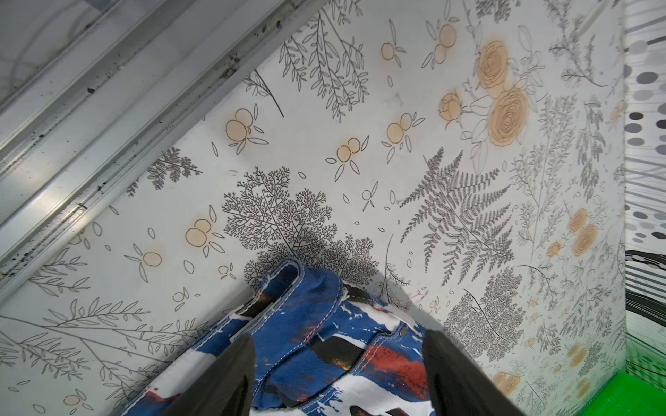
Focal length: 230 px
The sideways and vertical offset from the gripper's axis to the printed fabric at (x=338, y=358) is 0.2 centimetres to the right and 9.7 centimetres down.
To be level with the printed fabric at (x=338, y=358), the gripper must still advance 5.4 centimetres.
